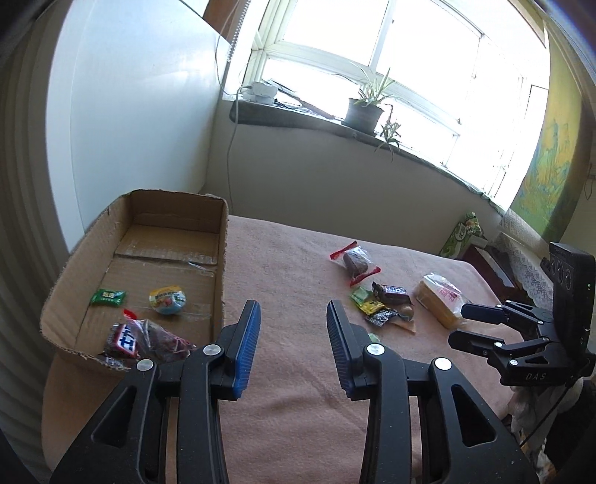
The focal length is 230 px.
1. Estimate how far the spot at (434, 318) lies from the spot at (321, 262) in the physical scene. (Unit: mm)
around 219 mm
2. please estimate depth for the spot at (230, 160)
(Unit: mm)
around 721 mm
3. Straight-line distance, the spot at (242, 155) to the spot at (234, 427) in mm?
around 744 mm
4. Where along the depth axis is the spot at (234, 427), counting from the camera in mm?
around 144 mm
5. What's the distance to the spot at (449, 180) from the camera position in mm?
around 800 mm
